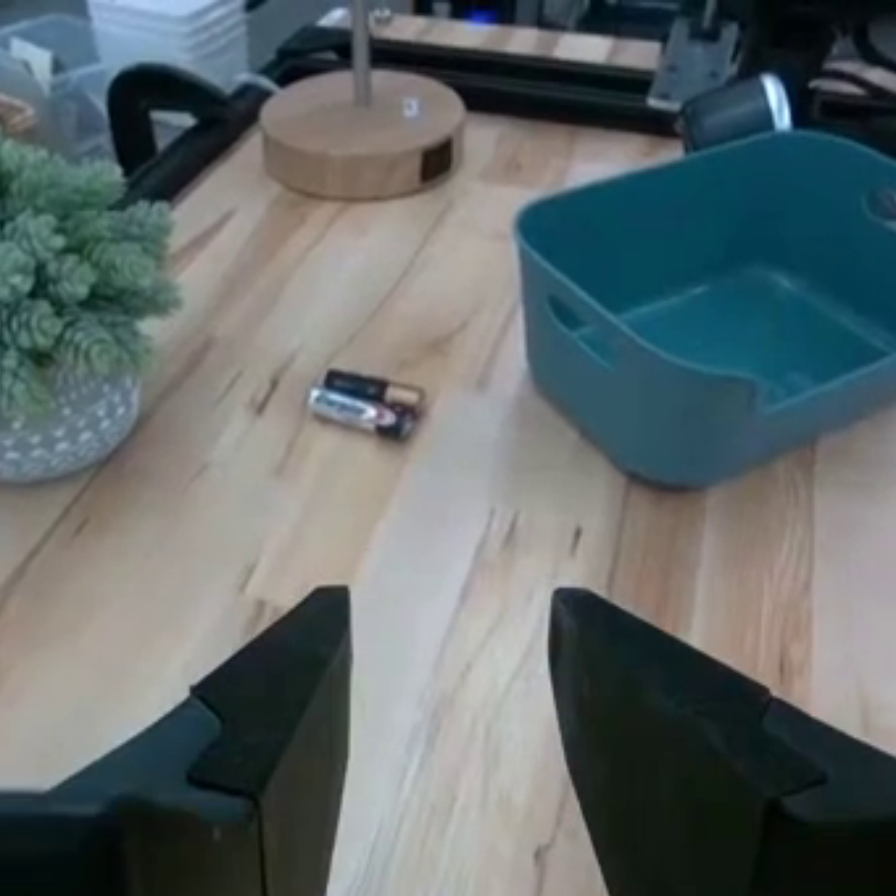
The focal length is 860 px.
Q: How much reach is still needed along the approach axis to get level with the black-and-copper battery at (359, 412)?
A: Approx. 28.7 centimetres.
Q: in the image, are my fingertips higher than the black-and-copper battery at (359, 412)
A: No.
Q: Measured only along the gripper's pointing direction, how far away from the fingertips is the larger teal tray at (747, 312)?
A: Approx. 36.2 centimetres.
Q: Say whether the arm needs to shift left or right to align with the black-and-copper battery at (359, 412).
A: Left.
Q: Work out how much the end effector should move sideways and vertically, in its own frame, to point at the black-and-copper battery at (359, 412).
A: Left 1.9 centimetres, down 4.9 centimetres.
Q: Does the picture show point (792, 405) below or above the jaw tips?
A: Above.
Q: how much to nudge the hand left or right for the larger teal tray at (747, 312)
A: Right 18.6 centimetres.
